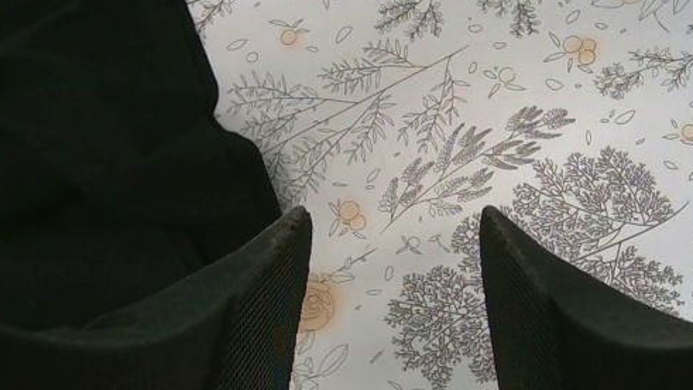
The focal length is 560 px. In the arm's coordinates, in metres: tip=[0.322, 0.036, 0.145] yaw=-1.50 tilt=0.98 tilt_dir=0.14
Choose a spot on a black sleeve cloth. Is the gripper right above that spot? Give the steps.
Black sleeve cloth: pixel (98, 182)
Spot straight below the gripper: (423, 211)
Error right in the image ~ -0.143 m
Error up in the image ~ 0.012 m
Image right, in the arm's axes = (cos(yaw), sin(yaw)) = (cos(-1.50), sin(-1.50)) = (0.071, -0.997)
Image up, in the arm's axes = (-sin(yaw), cos(yaw)) = (0.997, 0.071)
Move = error right * image right + error up * image up = -0.143 * (0.071, -0.997) + 0.012 * (0.997, 0.071) = (0.002, 0.143) m
Target = tip + move = (0.322, 0.036) + (0.002, 0.143) = (0.324, 0.179) m
Length of the move = sqrt(0.002**2 + 0.143**2) = 0.143 m
Lined up (within 0.02 m)? 0.143 >= 0.02, so no
